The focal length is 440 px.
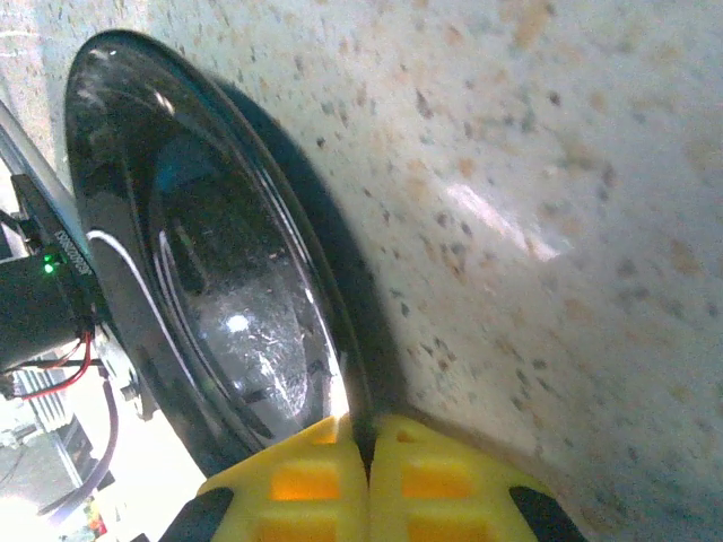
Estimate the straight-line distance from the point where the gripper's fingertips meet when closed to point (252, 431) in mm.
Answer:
68

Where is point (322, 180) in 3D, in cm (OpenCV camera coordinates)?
(-0.8, -1.9, 9.0)

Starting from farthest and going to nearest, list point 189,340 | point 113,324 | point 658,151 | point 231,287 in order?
1. point 113,324
2. point 189,340
3. point 231,287
4. point 658,151

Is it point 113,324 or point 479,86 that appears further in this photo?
point 113,324

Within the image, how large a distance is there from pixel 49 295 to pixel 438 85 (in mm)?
287

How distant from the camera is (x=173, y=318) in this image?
0.537 feet

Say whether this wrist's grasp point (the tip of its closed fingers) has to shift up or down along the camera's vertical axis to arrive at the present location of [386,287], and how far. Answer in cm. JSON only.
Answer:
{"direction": "up", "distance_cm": 3.2}

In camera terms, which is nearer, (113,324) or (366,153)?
(366,153)

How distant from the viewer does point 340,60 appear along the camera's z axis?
76mm

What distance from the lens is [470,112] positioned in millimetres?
63

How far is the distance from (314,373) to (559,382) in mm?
62

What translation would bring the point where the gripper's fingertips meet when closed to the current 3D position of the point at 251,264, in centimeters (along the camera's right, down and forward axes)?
(-3.1, -3.7, 2.5)

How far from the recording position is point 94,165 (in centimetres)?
14.8

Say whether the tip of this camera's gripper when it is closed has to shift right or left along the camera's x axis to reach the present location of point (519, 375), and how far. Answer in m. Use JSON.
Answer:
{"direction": "right", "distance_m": 0.024}

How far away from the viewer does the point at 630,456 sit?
0.208 feet

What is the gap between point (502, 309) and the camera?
0.231ft

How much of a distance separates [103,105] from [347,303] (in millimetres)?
93

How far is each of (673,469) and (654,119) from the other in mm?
46

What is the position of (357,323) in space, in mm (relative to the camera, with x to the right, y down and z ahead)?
(-1, 11, 99)

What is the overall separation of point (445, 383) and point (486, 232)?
3.3 centimetres

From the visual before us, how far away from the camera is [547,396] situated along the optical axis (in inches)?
2.76

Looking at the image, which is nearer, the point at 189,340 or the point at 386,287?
the point at 386,287

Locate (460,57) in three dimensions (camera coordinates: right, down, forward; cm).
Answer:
(1.4, -3.0, 6.1)

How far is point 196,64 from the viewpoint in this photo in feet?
0.359

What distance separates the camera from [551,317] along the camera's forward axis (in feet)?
0.213

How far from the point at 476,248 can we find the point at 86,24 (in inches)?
6.26

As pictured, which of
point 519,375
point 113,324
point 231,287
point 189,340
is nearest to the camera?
point 519,375
